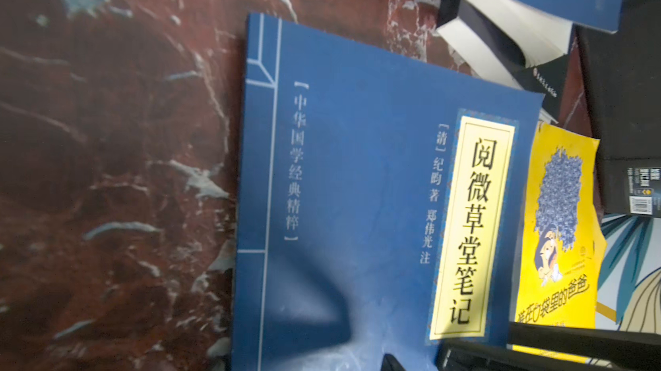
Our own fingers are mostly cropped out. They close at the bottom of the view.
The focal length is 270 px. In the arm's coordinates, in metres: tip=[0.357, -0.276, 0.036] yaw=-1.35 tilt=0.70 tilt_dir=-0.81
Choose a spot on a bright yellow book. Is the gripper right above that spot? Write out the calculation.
Bright yellow book: at (562, 241)
Where the gripper would land: (299, 361)
Offset right in the image ≈ 0.295 m
Offset up in the image ≈ 0.005 m
Image right, in the arm's axes = (cos(yaw), sin(yaw)) = (cos(-1.35), sin(-1.35)) = (0.219, -0.976)
Image up, in the arm's axes = (-sin(yaw), cos(yaw)) = (0.976, 0.219)
Move = offset right × image right + offset up × image up = 0.295 × (0.219, -0.976) + 0.005 × (0.976, 0.219) = (0.069, -0.287) m
Target = tip + move = (0.357, -0.276) + (0.069, -0.287) = (0.426, -0.563) m
Distance to move = √(0.069² + (-0.287)²) = 0.295 m
Lined up (within 0.02 m)? 0.295 ≥ 0.02, so no
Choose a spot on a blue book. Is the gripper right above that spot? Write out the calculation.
Blue book: at (384, 147)
Where the gripper would land: (299, 361)
Offset right in the image ≈ 0.033 m
Offset up in the image ≈ 0.073 m
Image right, in the arm's axes = (cos(yaw), sin(yaw)) = (cos(-1.35), sin(-1.35)) = (0.219, -0.976)
Image up, in the arm's axes = (-sin(yaw), cos(yaw)) = (0.976, 0.219)
Move = offset right × image right + offset up × image up = 0.033 × (0.219, -0.976) + 0.073 × (0.976, 0.219) = (0.078, -0.016) m
Target = tip + move = (0.357, -0.276) + (0.078, -0.016) = (0.435, -0.292) m
Distance to move = √(0.078² + (-0.016)²) = 0.080 m
Lined up (within 0.02 m)? 0.080 ≥ 0.02, so no
